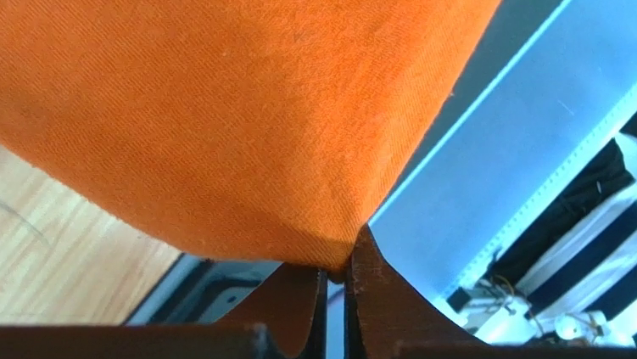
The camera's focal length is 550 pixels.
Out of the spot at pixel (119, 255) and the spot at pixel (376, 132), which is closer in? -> The spot at pixel (376, 132).
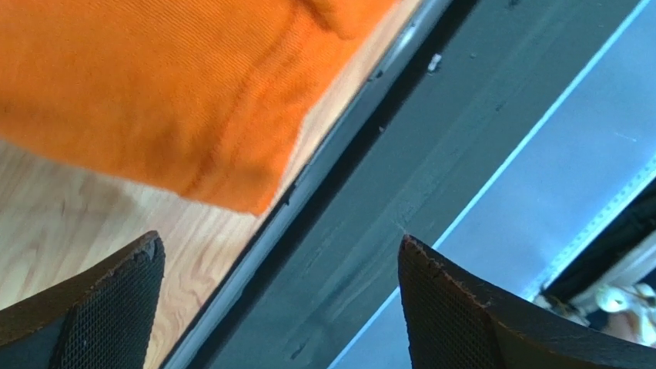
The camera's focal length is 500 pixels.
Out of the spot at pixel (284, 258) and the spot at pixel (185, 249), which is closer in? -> The spot at pixel (185, 249).
